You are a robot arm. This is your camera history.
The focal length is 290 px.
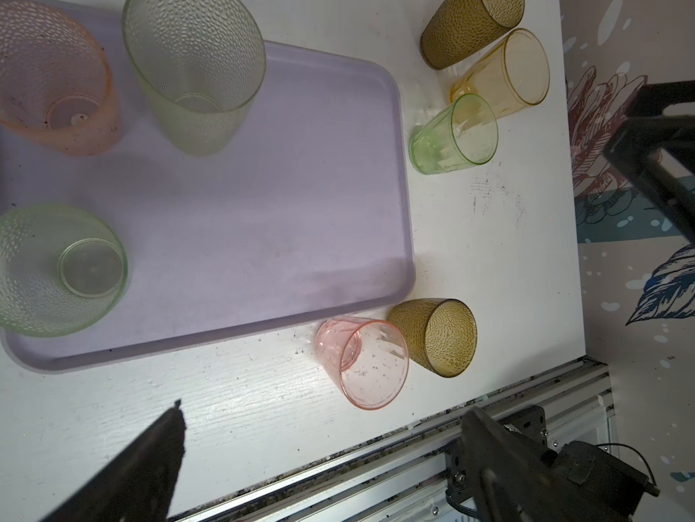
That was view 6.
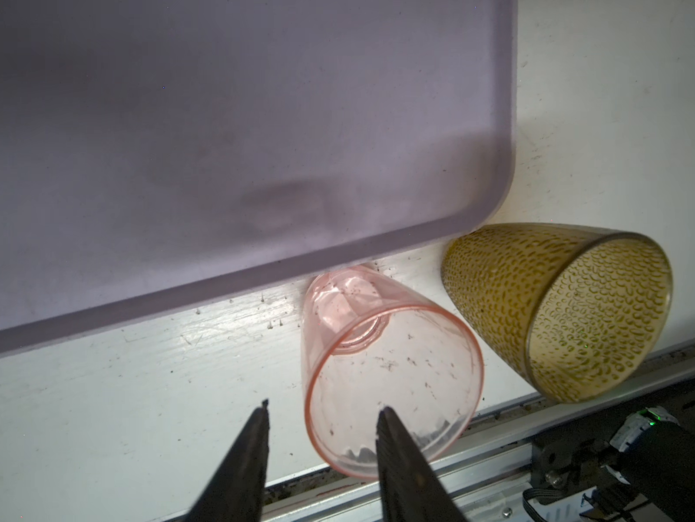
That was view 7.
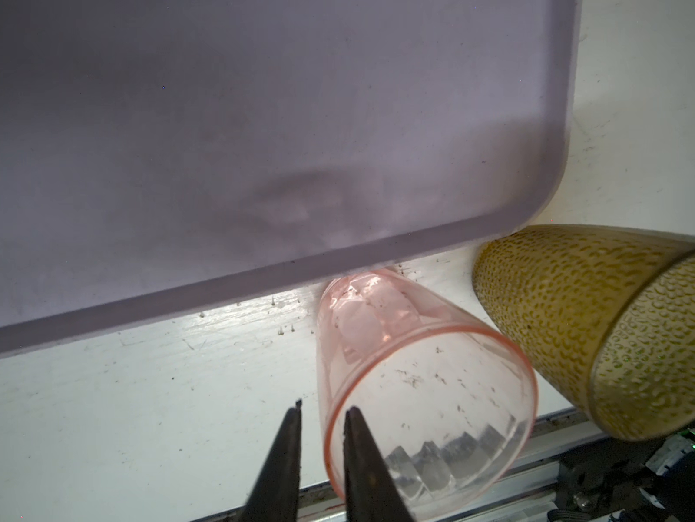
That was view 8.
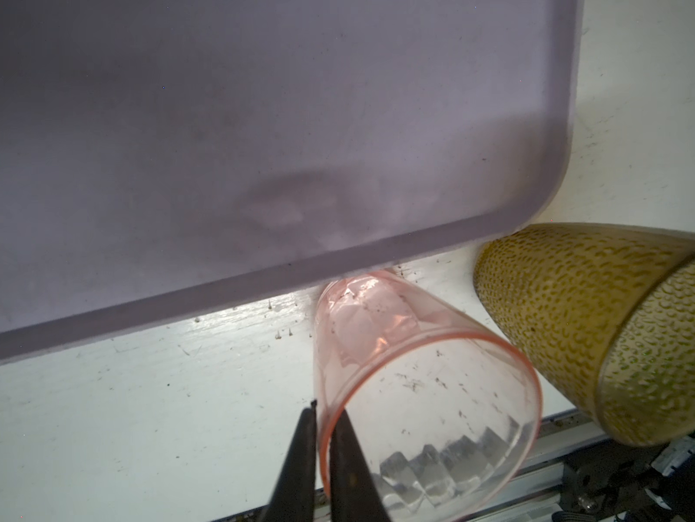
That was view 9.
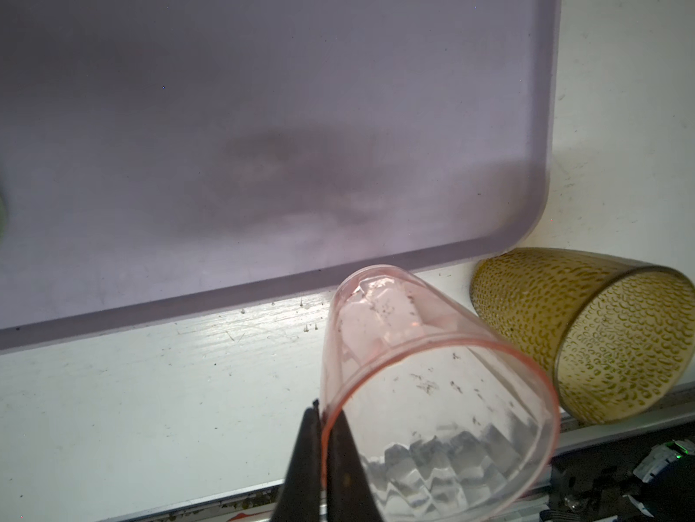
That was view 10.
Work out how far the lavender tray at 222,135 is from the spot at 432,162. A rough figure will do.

0.12 m

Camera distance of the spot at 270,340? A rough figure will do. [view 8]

0.16 m

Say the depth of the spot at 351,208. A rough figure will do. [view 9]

0.14 m

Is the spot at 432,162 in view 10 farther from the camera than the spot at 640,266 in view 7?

yes

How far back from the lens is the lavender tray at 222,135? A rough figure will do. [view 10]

0.15 m

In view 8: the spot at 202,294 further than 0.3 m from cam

no

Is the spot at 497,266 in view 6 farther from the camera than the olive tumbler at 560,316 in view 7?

yes

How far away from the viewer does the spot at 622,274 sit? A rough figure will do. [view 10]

0.13 m

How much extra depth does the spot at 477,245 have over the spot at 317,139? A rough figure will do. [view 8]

0.04 m

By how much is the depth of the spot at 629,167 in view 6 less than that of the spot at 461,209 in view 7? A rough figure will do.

0.05 m

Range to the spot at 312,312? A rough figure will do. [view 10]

0.19 m

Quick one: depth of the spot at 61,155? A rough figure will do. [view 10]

0.13 m

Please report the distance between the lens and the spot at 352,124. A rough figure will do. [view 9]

0.13 m

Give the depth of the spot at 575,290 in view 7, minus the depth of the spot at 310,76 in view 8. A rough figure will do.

0.05 m

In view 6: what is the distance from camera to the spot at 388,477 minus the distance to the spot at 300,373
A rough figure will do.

0.05 m

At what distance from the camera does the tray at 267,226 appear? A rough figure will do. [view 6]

0.29 m

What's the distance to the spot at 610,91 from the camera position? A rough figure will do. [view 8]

0.16 m

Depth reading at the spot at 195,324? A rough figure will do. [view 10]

0.17 m

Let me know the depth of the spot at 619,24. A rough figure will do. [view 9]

0.15 m

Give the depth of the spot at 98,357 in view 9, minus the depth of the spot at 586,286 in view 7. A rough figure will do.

-0.03 m

